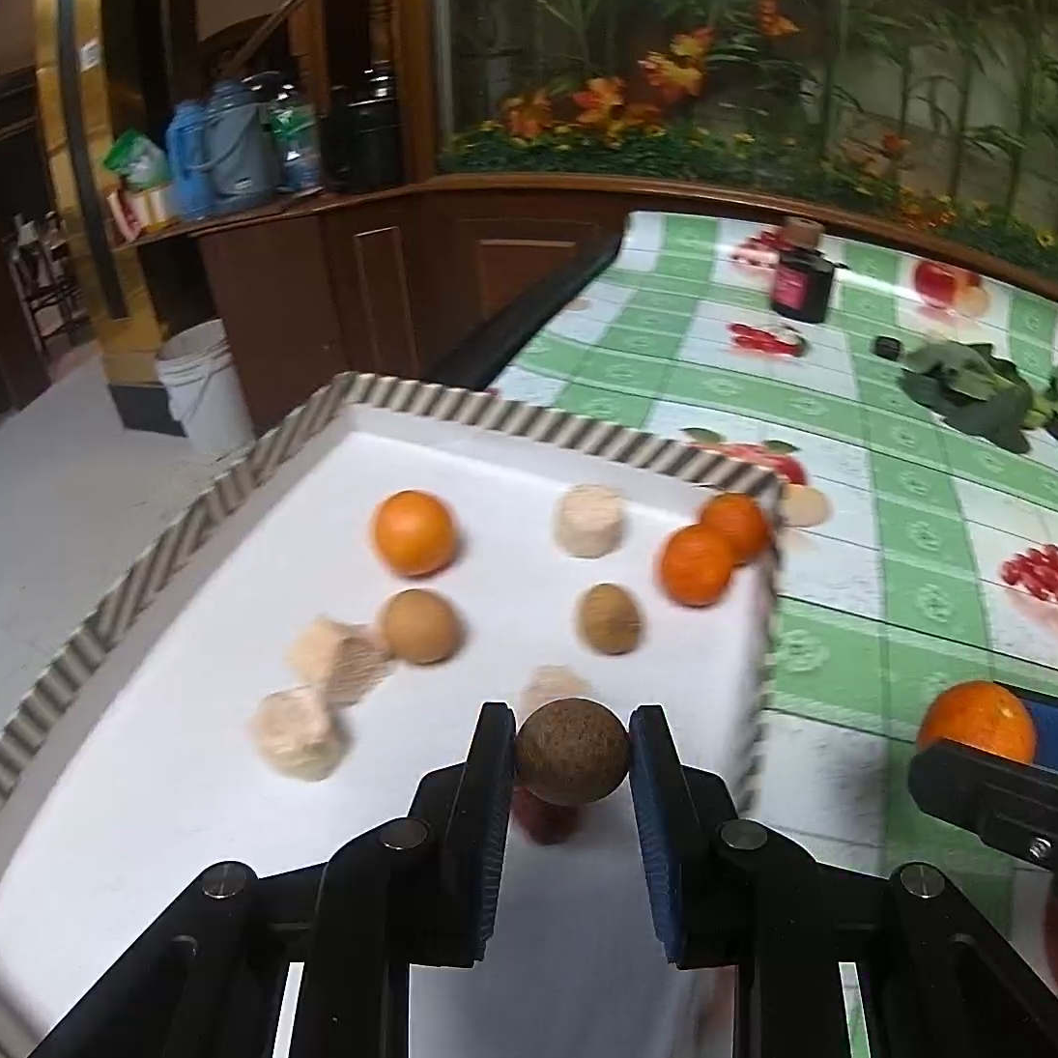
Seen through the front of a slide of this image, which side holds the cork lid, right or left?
Right
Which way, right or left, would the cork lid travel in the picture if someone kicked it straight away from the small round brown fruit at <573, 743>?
Right
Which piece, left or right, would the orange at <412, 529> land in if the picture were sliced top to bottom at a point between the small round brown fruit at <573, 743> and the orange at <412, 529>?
Left
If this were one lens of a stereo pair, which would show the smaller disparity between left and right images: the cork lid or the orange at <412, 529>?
The cork lid
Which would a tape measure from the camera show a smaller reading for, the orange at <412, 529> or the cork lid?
The orange
